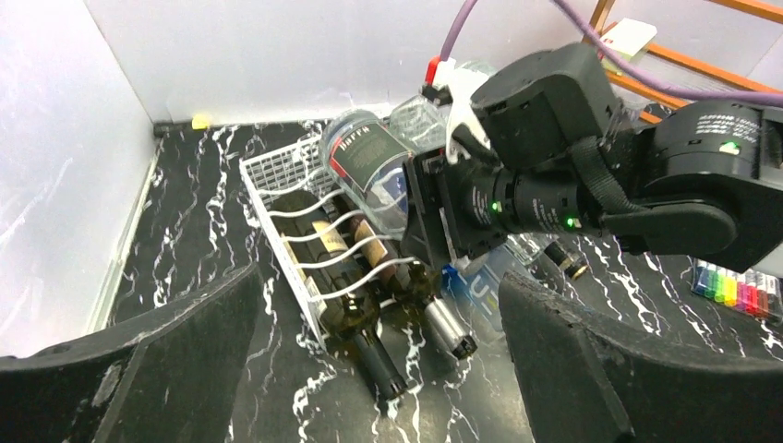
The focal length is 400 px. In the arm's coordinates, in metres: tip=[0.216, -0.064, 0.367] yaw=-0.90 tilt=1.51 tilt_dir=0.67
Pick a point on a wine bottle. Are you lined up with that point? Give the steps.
Wine bottle: pixel (349, 313)
Where the gripper would land, going straight down: (371, 434)
Gap right in the picture ≈ -0.028 m
Gap up in the picture ≈ 0.113 m
Picture right, in the arm's axes = (cos(yaw), sin(yaw)) = (cos(-0.90), sin(-0.90)) = (0.622, -0.783)
Picture up, in the arm's axes = (-sin(yaw), cos(yaw)) = (0.783, 0.622)
Move = gap right * picture right + gap up * picture up = -0.028 * (0.622, -0.783) + 0.113 * (0.783, 0.622) = (0.071, 0.092) m
New position = tip + move = (0.216, -0.064) + (0.071, 0.092) = (0.287, 0.028) m
Length of the move = sqrt(0.071^2 + 0.092^2) = 0.116 m
Lined up (within 0.02 m)? 0.116 >= 0.02, so no
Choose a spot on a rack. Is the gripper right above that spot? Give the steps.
Rack: pixel (268, 168)
Where the gripper would land, going straight down: (371, 434)
Gap right in the picture ≈ -0.140 m
Gap up in the picture ≈ 0.287 m
Picture right, in the arm's axes = (cos(yaw), sin(yaw)) = (cos(-0.90), sin(-0.90)) = (0.622, -0.783)
Picture up, in the arm's axes = (-sin(yaw), cos(yaw)) = (0.783, 0.622)
Move = gap right * picture right + gap up * picture up = -0.140 * (0.622, -0.783) + 0.287 * (0.783, 0.622) = (0.138, 0.288) m
New position = tip + move = (0.216, -0.064) + (0.138, 0.288) = (0.354, 0.224) m
Length of the move = sqrt(0.138^2 + 0.288^2) = 0.319 m
Lined up (within 0.02 m)? 0.319 >= 0.02, so no
